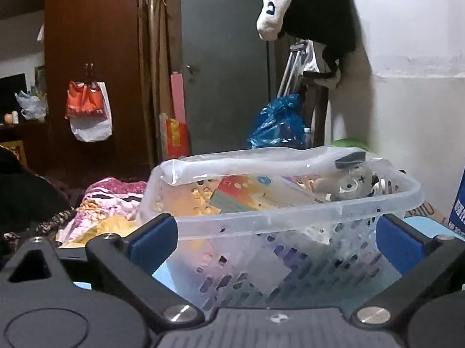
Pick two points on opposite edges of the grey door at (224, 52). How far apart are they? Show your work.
Actual size ≈ 80.0 cm
Opposite edges: (181, 56), (272, 49)
Size in pixels = √((272 − 181)² + (56 − 49)²) = 91 px
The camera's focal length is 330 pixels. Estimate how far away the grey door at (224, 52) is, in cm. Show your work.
Distance = focal length × actual size / size in pixels = 330 × 80.0 / 91 = 290.1 cm
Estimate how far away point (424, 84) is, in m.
1.064
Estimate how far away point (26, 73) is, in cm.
227.0
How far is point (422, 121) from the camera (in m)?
1.097
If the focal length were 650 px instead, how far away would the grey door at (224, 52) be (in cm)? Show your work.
Distance = focal length × actual size / size in pixels = 650 × 80.0 / 91 = 571.4 cm
